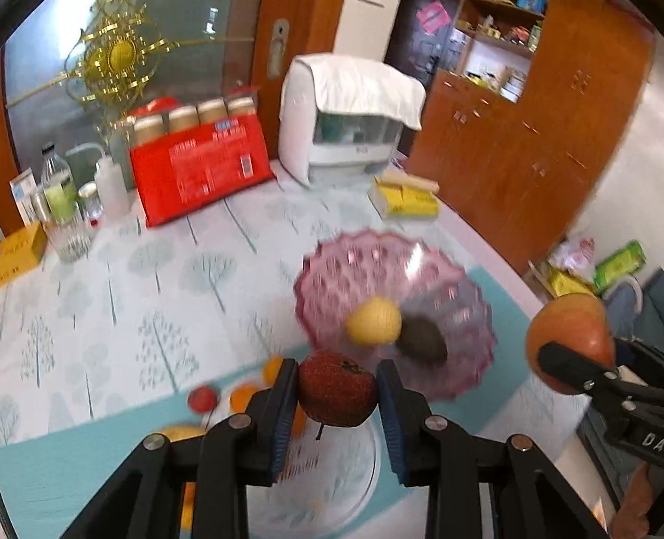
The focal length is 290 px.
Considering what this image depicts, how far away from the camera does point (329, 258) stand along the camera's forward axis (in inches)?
16.00

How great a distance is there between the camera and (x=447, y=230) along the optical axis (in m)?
0.62

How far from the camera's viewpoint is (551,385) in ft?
0.42

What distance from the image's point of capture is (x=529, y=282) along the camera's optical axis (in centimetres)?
144.0

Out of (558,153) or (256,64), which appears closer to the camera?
(256,64)

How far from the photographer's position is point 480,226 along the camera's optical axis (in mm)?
1911

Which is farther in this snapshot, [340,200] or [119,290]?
[340,200]

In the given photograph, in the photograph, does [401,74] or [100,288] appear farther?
[401,74]

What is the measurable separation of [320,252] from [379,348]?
151 millimetres

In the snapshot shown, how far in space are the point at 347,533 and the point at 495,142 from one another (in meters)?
2.10

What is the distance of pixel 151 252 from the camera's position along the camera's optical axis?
424mm

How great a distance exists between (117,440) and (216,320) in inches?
8.26

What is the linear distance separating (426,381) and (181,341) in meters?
0.31

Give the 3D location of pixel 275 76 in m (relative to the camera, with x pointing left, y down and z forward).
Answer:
(0.132, -0.461, 0.565)

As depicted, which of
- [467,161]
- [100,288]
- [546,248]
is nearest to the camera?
[100,288]

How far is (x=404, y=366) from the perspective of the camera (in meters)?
0.34

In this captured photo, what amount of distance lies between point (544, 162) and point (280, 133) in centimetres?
161.8

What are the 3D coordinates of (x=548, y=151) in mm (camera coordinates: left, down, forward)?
(-1294, -752, 1280)

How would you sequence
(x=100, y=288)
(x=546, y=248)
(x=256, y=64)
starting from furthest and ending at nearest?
1. (x=546, y=248)
2. (x=256, y=64)
3. (x=100, y=288)

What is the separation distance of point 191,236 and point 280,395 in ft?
1.49

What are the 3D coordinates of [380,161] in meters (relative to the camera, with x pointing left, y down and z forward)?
(-0.117, -0.265, 0.665)

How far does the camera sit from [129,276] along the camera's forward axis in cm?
38.1

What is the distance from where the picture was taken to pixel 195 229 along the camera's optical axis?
48.1 centimetres
